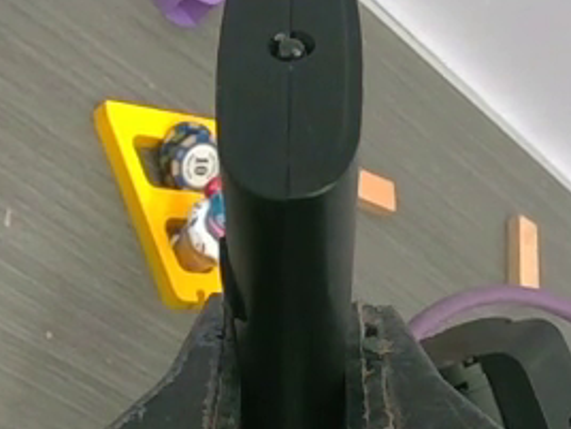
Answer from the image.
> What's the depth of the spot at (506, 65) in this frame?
842 mm
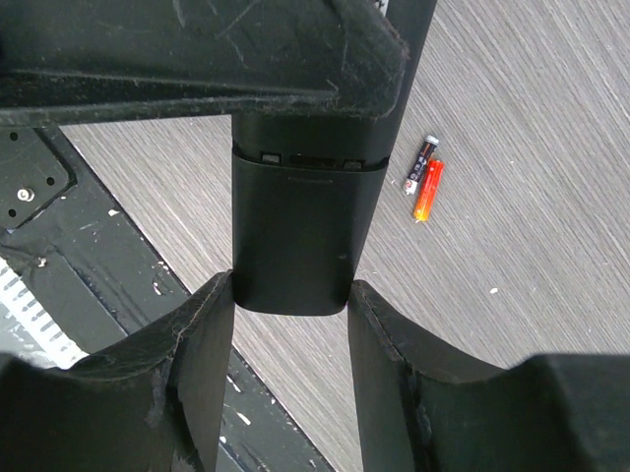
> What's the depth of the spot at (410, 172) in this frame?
305 mm
